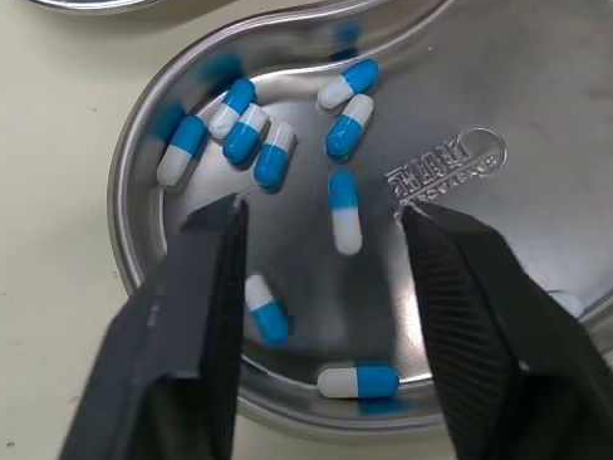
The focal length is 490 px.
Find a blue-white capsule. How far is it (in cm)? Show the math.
Position in the image: (235, 102)
Opposite edges: (212, 134), (250, 81)
Size in the image = √((250 − 212)² + (134 − 81)²) = 65 px
Actual size ≈ 1.9 cm
Distance = focal length × actual size ÷ size in the image = 490 × 1.9 ÷ 65 = 14.3 cm
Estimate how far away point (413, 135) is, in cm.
14.9
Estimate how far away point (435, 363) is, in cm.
8.6
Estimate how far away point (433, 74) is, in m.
0.153
